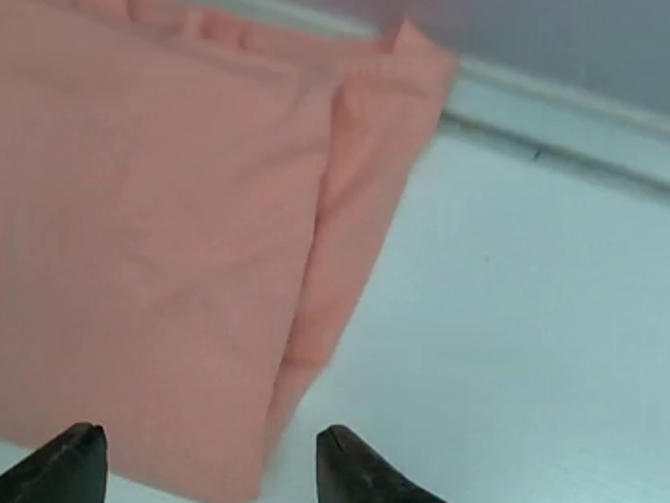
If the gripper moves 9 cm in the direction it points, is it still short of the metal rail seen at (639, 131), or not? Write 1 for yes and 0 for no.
1
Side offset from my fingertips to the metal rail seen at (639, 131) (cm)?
20.1 cm right
